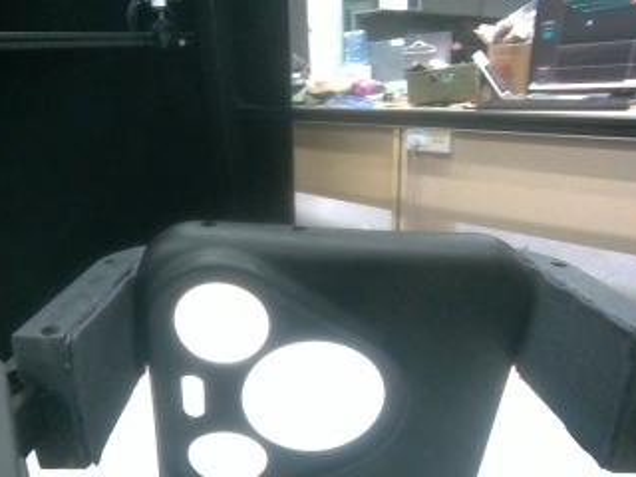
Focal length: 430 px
Input: Say how much deeper the spot at (493, 211) sits than the black phone case at pixel (334, 289). Reply in plain English.
Output: Estimated 1.52 m.
Input: i need the depth for the spot at (24, 122)
Reply in plain English.
Output: That's 1.08 m.
Input: farther from camera: the spot at (541, 161) or the spot at (307, 181)? Reply in plain English.
Output: The spot at (307, 181) is the farther one.
Input: From the spot at (541, 161), how far is the spot at (307, 181)? Reply in plain English.
Output: About 0.97 m, straight-line.
Input: Let me know the depth of the spot at (92, 237). Reply in plain English.
Output: Depth: 1.28 m.
Input: For this image, determine the depth of the spot at (144, 225). Reply in plain English.
Output: 1.43 m, roughly.
